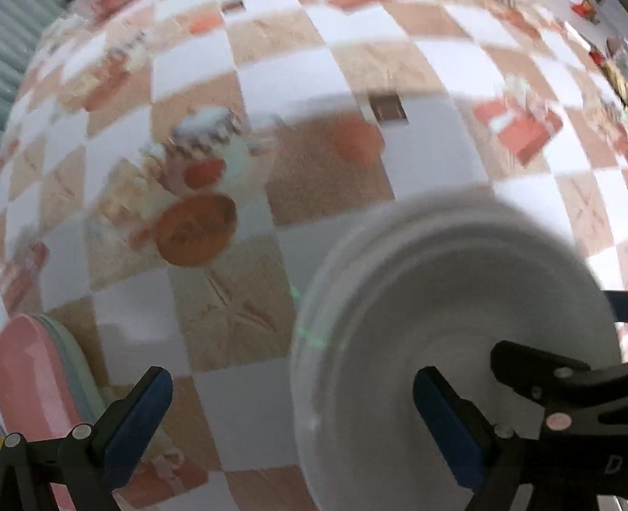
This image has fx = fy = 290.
- Need depth of the tablecloth at (346, 164) from the camera.
- 14.7 cm
- Find which of the point at (488, 182) and the point at (434, 420) lies farther from the camera.
- The point at (488, 182)
- So how far away from us is the point at (230, 284) in this picture?
- 14.0 cm
- I need to know which of the point at (306, 230) and the point at (488, 467) is farther from the camera.
- The point at (306, 230)
